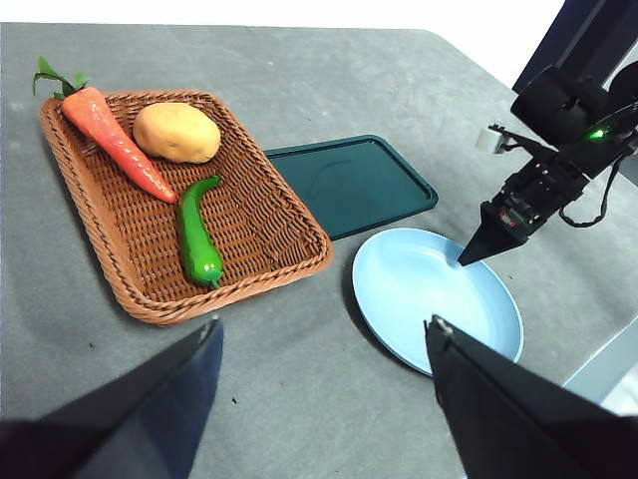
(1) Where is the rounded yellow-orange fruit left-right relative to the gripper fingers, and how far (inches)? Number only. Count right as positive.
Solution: -6.2
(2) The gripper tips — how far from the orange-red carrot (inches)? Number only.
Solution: 15.8
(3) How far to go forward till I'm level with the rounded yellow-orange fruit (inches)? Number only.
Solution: 14.9
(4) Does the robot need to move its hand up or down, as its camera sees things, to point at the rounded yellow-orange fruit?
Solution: up
